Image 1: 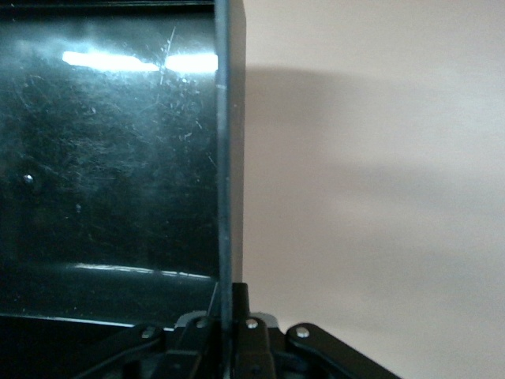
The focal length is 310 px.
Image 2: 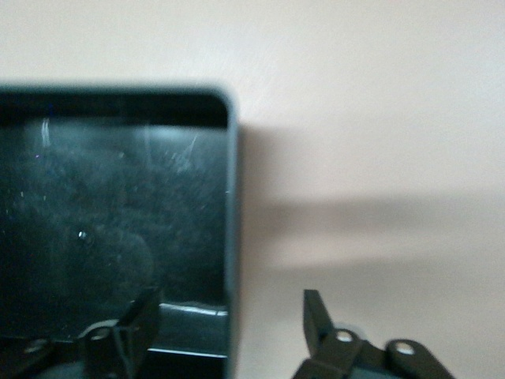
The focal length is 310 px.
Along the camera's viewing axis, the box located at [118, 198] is 281 mm out.
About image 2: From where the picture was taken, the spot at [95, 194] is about 284 mm away.
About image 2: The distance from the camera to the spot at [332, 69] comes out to 250 mm.
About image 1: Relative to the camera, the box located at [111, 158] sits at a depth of 221 mm.
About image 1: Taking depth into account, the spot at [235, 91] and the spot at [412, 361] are 374 mm apart.
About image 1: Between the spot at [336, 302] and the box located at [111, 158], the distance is 272 mm.
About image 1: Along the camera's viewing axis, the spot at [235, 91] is 121 mm out.
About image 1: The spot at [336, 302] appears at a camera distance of 339 mm.
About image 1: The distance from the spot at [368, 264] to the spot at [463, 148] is 147 mm.
